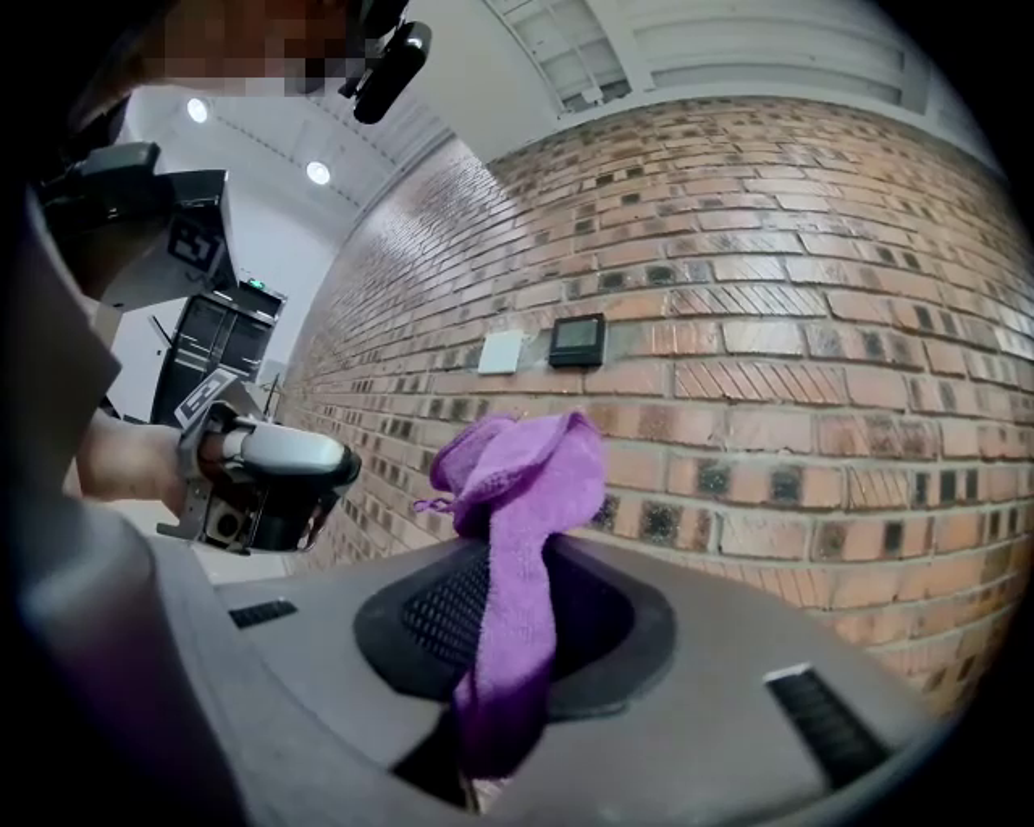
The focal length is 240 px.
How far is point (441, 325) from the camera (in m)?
0.633
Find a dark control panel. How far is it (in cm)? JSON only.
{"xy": [577, 338], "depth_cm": 37.5}
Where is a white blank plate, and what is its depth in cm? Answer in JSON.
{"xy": [501, 352], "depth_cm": 46.8}
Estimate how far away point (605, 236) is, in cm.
40.9
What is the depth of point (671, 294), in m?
0.314
